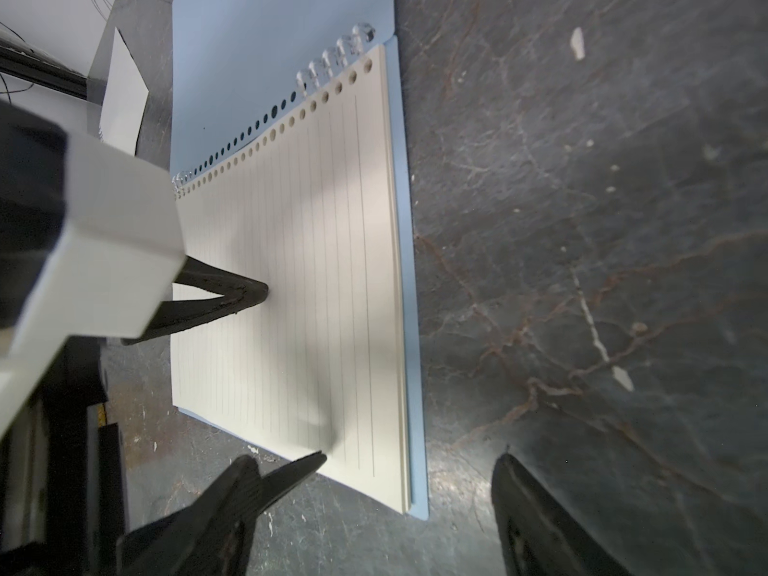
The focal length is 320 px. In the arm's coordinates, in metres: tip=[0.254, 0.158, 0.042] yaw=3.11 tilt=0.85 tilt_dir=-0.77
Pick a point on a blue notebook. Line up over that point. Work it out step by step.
Blue notebook: at (246, 46)
Going straight down, the gripper lands at: (438, 435)
Offset right in the image: about -0.139 m
Offset up in the image: about 0.210 m
Image right, in the arm's axes = (cos(yaw), sin(yaw)) = (cos(3.11), sin(3.11)) = (-1.000, 0.032)
Image up, in the arm's axes = (-sin(yaw), cos(yaw)) = (-0.032, -1.000)
Move = offset right * image right + offset up * image up = -0.139 * (-1.000, 0.032) + 0.210 * (-0.032, -1.000) = (0.132, -0.214) m
Goal = tip + move = (0.254, 0.158) + (0.132, -0.214) = (0.386, -0.056) m
Distance to move = sqrt(0.132^2 + (-0.214)^2) = 0.251 m
Lined up to begin with (within 0.02 m)? 0.251 >= 0.02, so no
